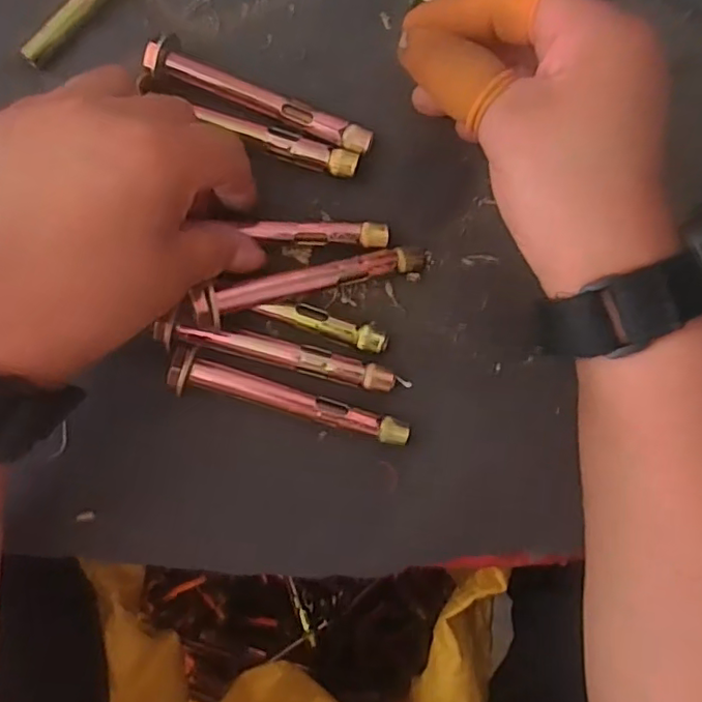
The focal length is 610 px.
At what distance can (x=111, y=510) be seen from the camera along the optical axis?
10.29 inches

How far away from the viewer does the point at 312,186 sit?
27.9 centimetres

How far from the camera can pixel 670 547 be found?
0.215 metres

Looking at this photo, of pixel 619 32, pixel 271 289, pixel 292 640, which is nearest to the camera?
pixel 619 32

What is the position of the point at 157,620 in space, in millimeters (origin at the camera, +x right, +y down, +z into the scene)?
(-164, 230, 521)

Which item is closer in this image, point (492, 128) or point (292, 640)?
point (492, 128)

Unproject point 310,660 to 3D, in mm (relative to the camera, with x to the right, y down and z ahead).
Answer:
(-34, 256, 508)

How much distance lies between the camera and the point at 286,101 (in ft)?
0.889

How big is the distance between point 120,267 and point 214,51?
14.2cm

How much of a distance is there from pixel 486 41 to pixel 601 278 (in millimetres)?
99

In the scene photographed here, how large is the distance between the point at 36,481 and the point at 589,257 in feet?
0.766

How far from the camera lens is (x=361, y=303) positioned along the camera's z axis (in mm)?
280

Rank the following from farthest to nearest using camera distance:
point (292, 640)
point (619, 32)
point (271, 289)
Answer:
point (292, 640)
point (271, 289)
point (619, 32)

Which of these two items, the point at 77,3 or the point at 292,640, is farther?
the point at 292,640

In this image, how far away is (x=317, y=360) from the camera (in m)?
0.263

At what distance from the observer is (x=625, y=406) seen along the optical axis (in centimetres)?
20.9

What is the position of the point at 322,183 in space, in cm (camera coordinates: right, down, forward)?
(-1.3, -7.6, 27.9)

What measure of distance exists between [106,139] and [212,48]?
4.66 inches

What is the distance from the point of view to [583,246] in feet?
0.659

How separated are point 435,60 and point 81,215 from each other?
131 millimetres

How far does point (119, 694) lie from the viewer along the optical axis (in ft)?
1.133

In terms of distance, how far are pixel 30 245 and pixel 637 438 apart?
0.204m

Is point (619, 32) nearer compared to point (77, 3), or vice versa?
point (619, 32)
